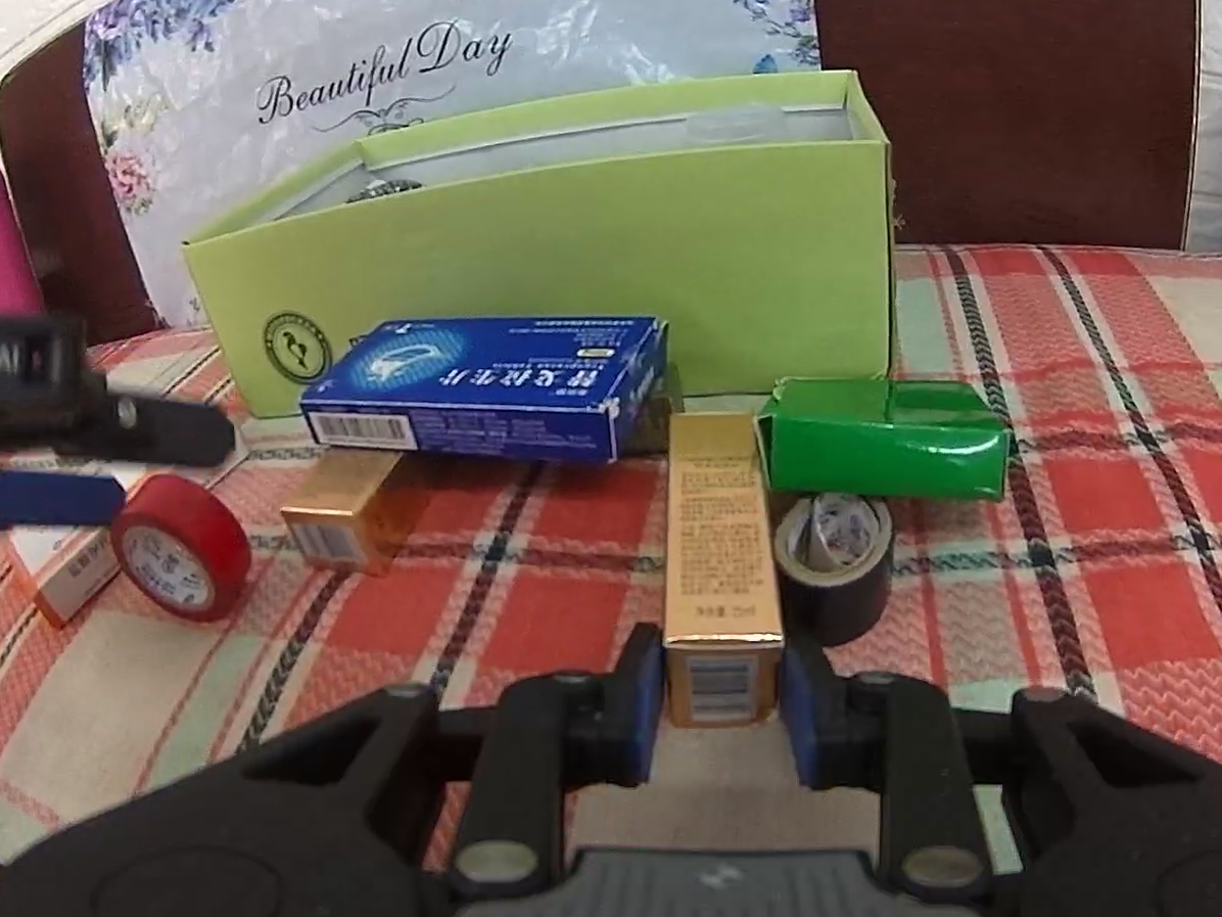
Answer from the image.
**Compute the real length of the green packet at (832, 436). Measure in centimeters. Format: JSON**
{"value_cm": 6.4}

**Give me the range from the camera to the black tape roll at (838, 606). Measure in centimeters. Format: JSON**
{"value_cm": 17.0}

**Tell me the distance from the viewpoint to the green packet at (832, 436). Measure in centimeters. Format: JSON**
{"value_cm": 18.8}

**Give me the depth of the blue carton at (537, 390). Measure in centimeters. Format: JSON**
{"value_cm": 20.5}

